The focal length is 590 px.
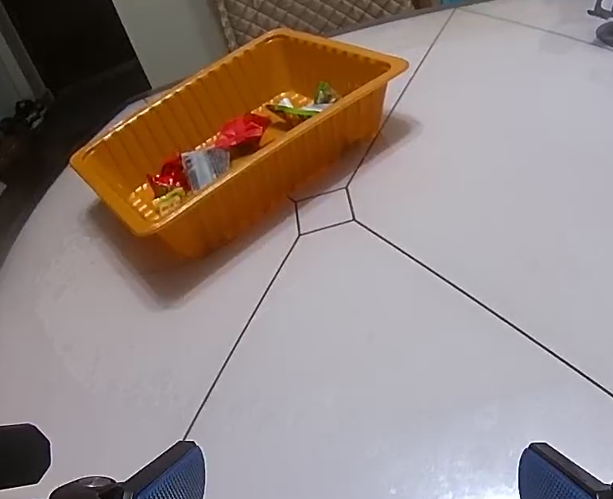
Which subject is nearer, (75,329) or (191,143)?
(75,329)

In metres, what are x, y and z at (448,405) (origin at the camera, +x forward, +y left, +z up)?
(0.330, -0.082, -0.090)

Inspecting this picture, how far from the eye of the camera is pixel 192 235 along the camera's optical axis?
46.9 centimetres

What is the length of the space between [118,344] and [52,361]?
6.9 centimetres

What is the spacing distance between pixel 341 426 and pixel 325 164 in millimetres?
262

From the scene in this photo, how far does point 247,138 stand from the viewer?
0.57 m

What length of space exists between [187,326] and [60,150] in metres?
2.49

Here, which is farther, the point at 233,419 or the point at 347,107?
the point at 347,107

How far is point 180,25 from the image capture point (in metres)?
1.55

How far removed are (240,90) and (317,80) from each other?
8.7 cm

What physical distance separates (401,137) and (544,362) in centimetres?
27.8

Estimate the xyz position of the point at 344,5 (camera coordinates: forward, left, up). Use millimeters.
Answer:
(1282, -77, 561)

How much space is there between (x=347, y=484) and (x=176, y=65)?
153.6 centimetres

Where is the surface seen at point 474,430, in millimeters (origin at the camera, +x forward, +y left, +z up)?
(313, -94, -101)

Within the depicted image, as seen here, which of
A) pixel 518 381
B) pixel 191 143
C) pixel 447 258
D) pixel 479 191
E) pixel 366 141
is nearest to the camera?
pixel 518 381

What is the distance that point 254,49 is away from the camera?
63.1 cm

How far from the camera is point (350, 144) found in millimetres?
535

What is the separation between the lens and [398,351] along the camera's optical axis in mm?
369

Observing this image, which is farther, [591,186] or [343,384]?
[591,186]

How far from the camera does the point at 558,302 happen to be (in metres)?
0.36

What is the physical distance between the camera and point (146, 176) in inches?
23.80

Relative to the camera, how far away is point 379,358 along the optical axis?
14.55 inches

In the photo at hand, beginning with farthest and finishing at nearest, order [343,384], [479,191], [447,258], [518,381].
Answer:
[479,191] → [447,258] → [343,384] → [518,381]
